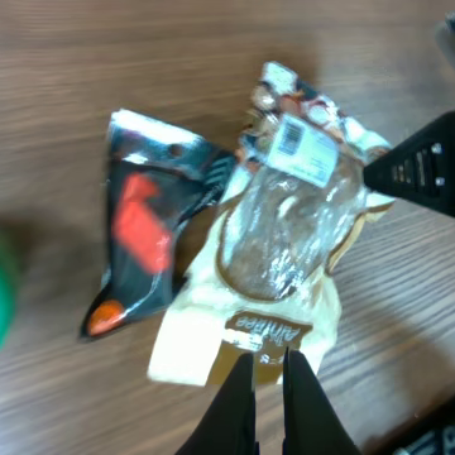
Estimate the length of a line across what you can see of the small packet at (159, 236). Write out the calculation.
True span ≈ 12.1 cm
Endpoints: (148, 315), (175, 127)
Apparent span = √((175 - 148)² + (315 - 127)²) = 190 px
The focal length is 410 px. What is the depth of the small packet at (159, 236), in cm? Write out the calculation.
Depth = focal length · true span / apparent span = 410 · 12.1 / 190 = 26.1 cm
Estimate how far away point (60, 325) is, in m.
0.26
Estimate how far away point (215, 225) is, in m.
0.28
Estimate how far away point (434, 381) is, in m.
0.45
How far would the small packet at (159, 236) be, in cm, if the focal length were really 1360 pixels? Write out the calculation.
Depth = focal length · true span / apparent span = 1360 · 12.1 / 190 = 86.6 cm
